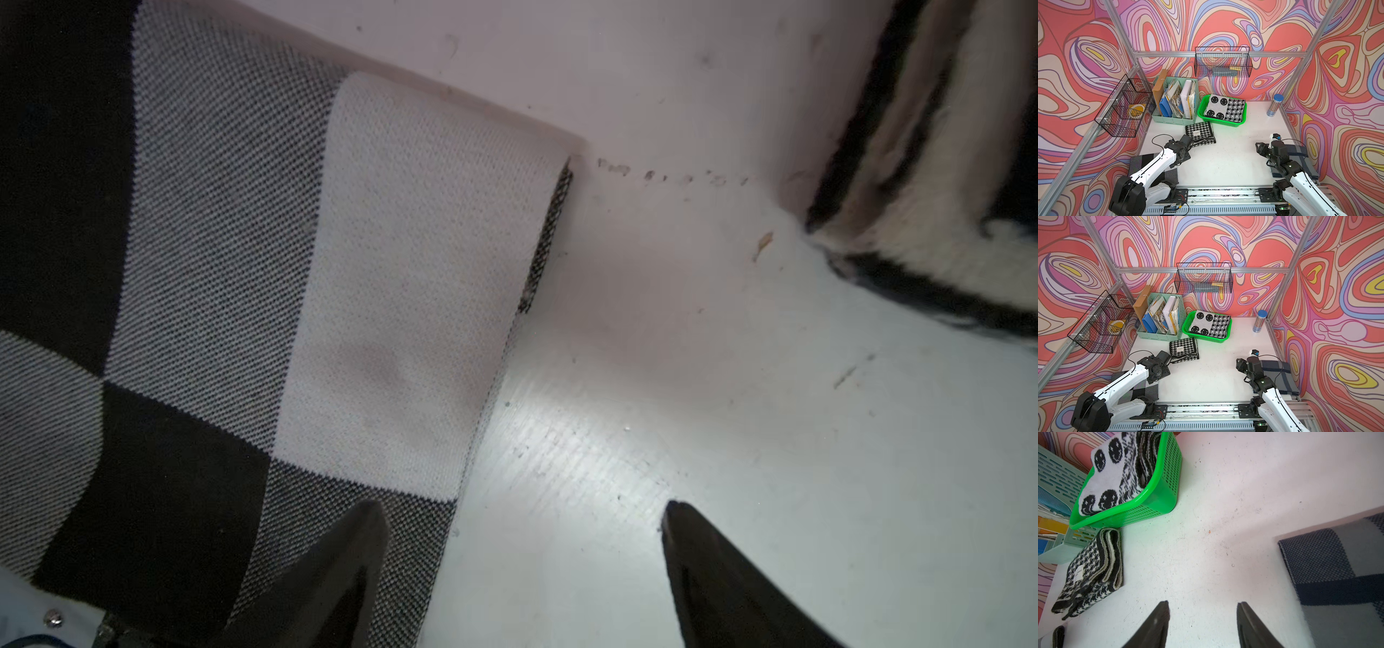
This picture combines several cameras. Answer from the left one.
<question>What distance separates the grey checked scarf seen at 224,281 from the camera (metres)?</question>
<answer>0.125</answer>
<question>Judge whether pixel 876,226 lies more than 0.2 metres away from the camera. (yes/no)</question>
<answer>no</answer>
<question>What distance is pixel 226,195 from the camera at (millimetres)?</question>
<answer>118</answer>
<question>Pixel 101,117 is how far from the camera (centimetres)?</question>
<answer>11.8</answer>
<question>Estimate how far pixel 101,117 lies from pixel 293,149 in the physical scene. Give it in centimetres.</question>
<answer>6.6</answer>
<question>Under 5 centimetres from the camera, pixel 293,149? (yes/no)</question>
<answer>no</answer>
